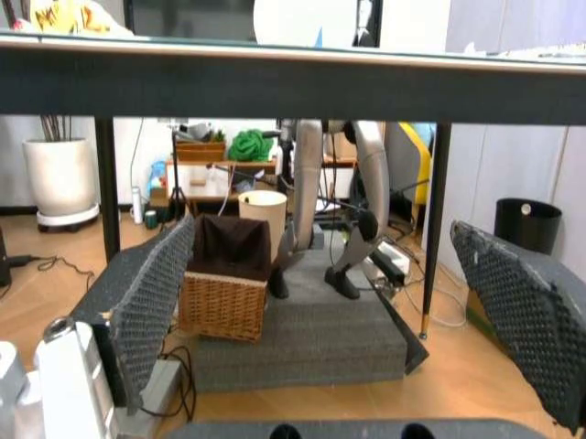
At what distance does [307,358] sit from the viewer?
1028 millimetres

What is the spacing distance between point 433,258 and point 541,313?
3.882ft

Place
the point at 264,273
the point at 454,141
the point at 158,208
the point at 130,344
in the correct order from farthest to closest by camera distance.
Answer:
the point at 158,208 → the point at 454,141 → the point at 264,273 → the point at 130,344

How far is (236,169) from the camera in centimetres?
230.8

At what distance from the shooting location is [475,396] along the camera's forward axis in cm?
103.2

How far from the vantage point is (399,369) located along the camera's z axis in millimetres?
1075

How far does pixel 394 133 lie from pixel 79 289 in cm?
231.6

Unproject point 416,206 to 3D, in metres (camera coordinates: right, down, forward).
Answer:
(0.936, -0.071, 2.222)

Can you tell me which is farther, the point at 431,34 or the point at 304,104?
the point at 431,34

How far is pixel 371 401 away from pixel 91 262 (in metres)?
1.68

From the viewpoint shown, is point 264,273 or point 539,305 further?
point 264,273

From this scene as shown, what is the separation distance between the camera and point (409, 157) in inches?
88.19

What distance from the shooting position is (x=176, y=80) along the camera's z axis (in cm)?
24.8

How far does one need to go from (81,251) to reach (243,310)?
1459 millimetres

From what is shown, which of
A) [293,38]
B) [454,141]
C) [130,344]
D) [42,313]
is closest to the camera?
[130,344]

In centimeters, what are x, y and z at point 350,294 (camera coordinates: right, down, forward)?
(25.9, 25.3, 131.2)

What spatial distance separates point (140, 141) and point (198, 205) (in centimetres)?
64.1

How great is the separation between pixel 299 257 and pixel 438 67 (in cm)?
94.5

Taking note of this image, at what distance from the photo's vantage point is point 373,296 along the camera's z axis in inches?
51.86

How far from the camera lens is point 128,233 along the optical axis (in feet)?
7.02

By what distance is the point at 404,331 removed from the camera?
3.914 feet

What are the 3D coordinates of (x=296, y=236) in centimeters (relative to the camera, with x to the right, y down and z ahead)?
(1.6, 5.0, 112.5)

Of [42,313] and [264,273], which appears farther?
[42,313]
